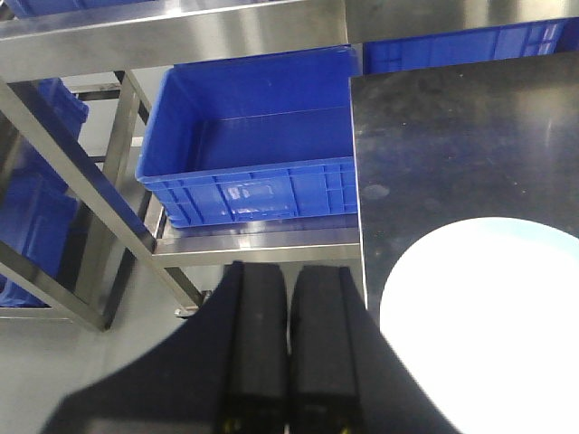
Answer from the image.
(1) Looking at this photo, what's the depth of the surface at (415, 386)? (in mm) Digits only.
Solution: 73
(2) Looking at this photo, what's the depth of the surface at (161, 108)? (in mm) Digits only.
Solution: 961
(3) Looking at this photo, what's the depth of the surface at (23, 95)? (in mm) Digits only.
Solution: 597
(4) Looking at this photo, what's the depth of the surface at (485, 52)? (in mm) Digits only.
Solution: 912
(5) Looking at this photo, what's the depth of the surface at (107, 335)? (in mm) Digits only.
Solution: 1300
